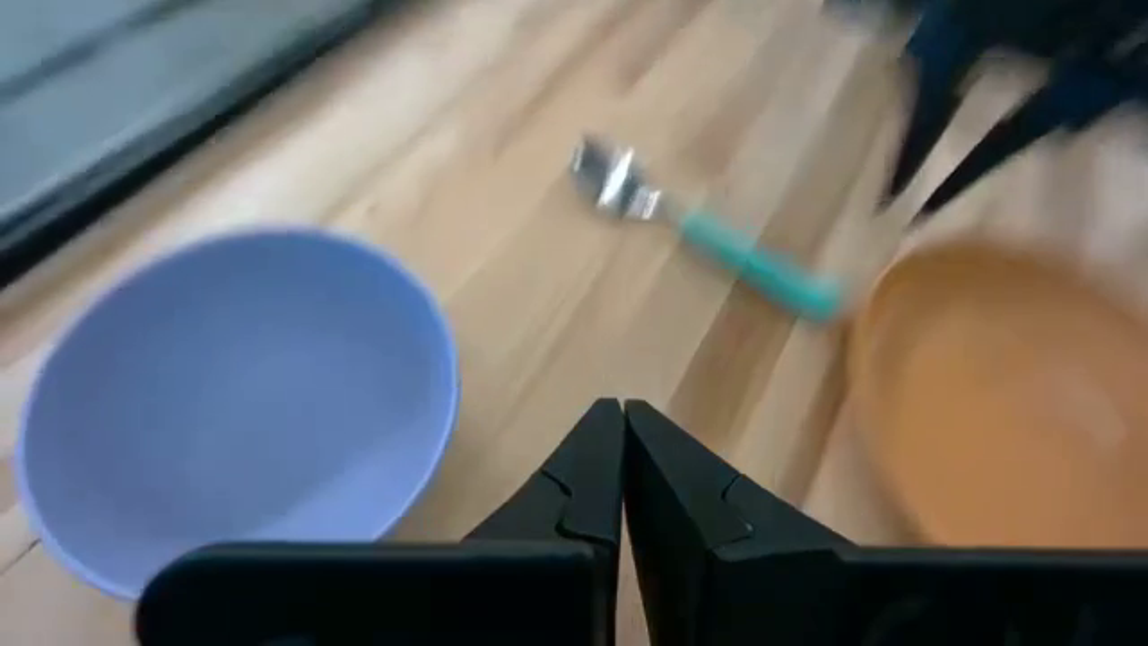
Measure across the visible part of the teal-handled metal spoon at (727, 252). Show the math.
True size ≈ 20.0 cm
Endpoints: (575, 153), (829, 318)
Size in pixels = √((829 − 575)² + (318 − 153)²) = 303 px
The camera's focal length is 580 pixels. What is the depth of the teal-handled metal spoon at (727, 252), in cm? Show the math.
Depth = focal length × true size ÷ size in pixels = 580 × 20.0 ÷ 303 = 38.3 cm
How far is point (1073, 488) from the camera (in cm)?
33.7
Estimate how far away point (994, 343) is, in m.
0.380
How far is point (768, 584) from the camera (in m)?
0.046
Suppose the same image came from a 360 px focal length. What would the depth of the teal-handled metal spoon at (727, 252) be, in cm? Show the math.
Depth = focal length × true size ÷ size in pixels = 360 × 20.0 ÷ 303 = 23.8 cm
